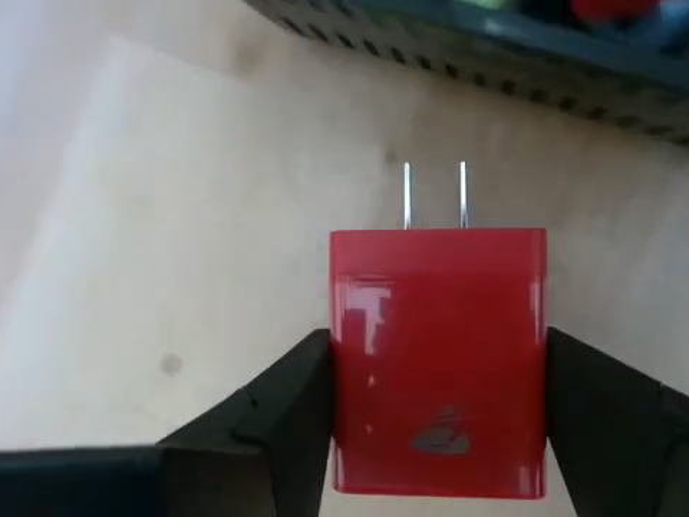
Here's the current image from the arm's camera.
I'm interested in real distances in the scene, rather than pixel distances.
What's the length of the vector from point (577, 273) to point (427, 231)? 52 mm
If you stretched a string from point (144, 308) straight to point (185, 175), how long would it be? 41 mm
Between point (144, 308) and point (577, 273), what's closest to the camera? Point (577, 273)
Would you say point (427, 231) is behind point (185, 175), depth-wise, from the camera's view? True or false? False
